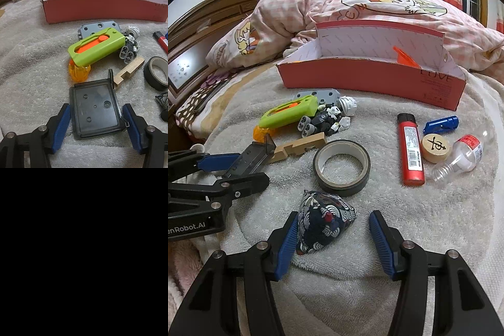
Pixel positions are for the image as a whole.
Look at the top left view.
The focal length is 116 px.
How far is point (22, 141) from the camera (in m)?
0.061
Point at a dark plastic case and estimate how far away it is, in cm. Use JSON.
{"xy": [95, 111], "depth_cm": 10.9}
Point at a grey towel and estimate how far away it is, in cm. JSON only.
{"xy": [22, 62], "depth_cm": 13.0}
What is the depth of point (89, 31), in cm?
15.6
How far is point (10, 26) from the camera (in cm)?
16.8
